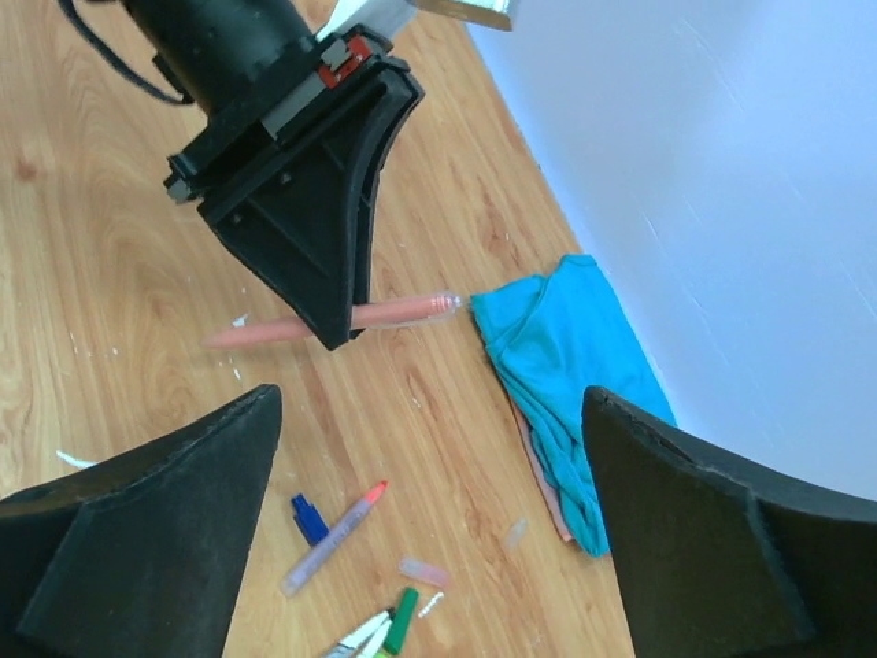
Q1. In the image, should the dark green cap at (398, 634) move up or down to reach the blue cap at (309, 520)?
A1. Up

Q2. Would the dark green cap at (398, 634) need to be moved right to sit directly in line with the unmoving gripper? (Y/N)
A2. Y

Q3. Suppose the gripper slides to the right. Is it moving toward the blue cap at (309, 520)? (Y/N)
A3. N

